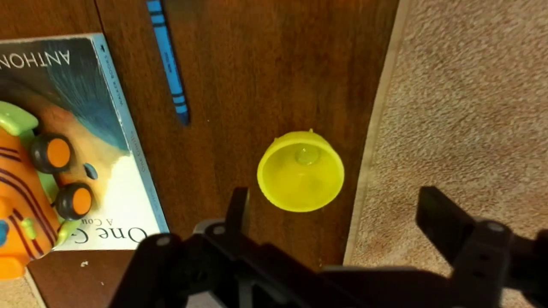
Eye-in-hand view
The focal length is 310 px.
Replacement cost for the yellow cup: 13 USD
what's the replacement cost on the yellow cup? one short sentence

Replacing the yellow cup costs 13 USD.

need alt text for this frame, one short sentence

A yellow cup, a blue crayon, a book and a toy car on dark wood beside a beige cloth, with a black gripper in front.

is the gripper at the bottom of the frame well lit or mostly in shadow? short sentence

It's mostly in shadow and looks nearly black.

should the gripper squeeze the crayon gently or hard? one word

Gently

depth of the yellow bowl seen at (302,188)
I need it in cm.

~23.3 centimeters

